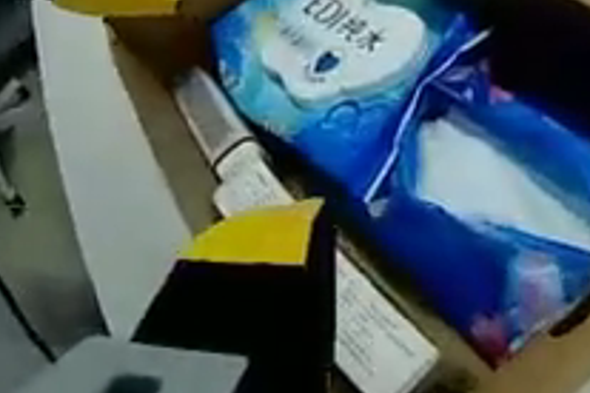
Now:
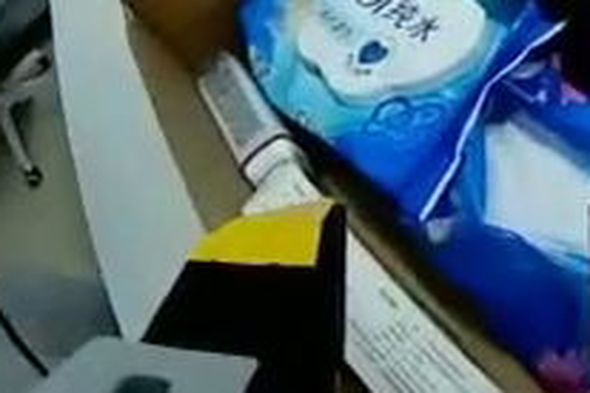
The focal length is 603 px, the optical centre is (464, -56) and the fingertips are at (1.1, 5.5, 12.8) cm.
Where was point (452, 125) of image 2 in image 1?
[393, 120]
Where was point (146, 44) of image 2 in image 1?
[128, 61]
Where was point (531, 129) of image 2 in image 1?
[461, 123]
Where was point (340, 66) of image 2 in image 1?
[299, 76]
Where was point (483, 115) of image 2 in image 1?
[418, 111]
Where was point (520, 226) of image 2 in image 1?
[447, 203]
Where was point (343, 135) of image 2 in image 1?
[299, 133]
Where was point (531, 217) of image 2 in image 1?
[458, 196]
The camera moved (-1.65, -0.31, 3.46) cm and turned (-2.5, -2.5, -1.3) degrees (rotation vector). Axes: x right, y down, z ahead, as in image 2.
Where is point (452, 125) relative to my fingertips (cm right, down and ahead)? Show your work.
In image 1: (393, 120)
Lens distortion: too large to triangulate
Depth ≈ 21.0 cm
Right of the camera ≈ -0.4 cm
Down from the camera ≈ 6.5 cm
From the fingertips = (right, down, depth) - fingertips = (-0.4, 6.5, 21.0) - (1.1, 5.5, 12.8) = (-1.5, 1.0, 8.2) cm
Between the fingers? no
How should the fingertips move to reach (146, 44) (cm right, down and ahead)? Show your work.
In image 1: (128, 61)
Lens distortion: too large to triangulate
Depth ≈ 26.5 cm
Right of the camera ≈ -15.7 cm
Down from the camera ≈ 4.9 cm
From the fingertips = (right, down, depth) - fingertips = (-15.7, 4.9, 26.5) - (1.1, 5.5, 12.8) = (-16.8, -0.6, 13.7) cm
Between the fingers? no
